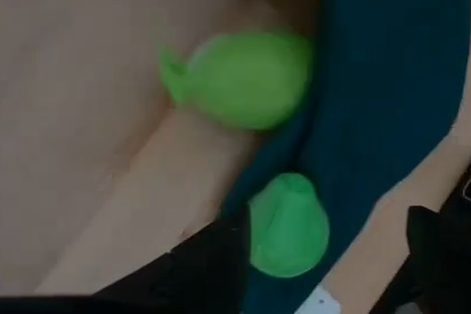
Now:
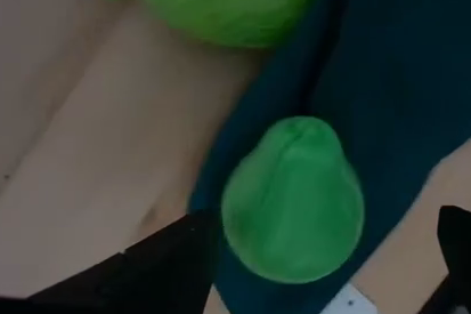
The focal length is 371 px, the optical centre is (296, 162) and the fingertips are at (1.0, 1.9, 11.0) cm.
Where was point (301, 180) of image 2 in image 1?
[292, 213]
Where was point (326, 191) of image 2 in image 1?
[306, 219]
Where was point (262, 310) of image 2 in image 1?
[260, 300]
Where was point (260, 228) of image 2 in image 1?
[267, 242]
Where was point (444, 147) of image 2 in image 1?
[382, 188]
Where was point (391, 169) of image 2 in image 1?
[346, 203]
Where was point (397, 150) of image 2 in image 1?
[350, 190]
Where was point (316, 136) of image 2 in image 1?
[300, 186]
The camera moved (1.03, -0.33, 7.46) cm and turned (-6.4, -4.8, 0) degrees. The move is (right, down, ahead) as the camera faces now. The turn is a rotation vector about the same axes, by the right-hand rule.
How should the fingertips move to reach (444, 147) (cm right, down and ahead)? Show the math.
Match in image 1: (382, 188)
Lens distortion: small
With the camera's turn undone = (382, 188) rotated by (6.4, 4.8, 0) degrees = (415, 147)
Shift in x = 415 − 444 = -29 px
Pixels from centre = 415 − 296 = 119 px
Depth = (focal length × move right − pixels from centre × move ahead) ÷ shift = (371 × 1.03 − 119 × 7.46) ÷ (-29) = (382.13 − 887.74) ÷ (-29) = -505.61 ÷ (-29) = 17.4 cm
Right of the camera = (x − centre x) × depth ÷ focal length = (444 − 296) × 17.4 ÷ 371 = 6.9 cm
Down from the camera = (y − centre y) × depth ÷ focal length = (147 − 162) × 17.4 ÷ 371 = -0.7 cm
Offset = (right, down, depth) − fingertips = (6.9, -0.7, 17.4) − (1.0, 1.9, 11.0) = (5.9, -2.6, 6.4) cm
Between the fingers? no
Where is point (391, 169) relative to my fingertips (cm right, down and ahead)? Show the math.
Match in image 1: (346, 203)
Lens distortion: small, but the shift is too small to rely on once the turn is undone
Depth by eye ≈ 15.7 cm
Right of the camera = (x − centre x) × depth ÷ focal length = (391 − 296) × 15.7 ÷ 371 = 4.0 cm
Down from the camera = (y − centre y) × depth ÷ focal length = (169 − 162) × 15.7 ÷ 371 = 0.3 cm
Offset = (right, down, depth) − fingertips = (4.0, 0.3, 15.7) − (1.0, 1.9, 11.0) = (3.0, -1.6, 4.7) cm
Between the fingers? no
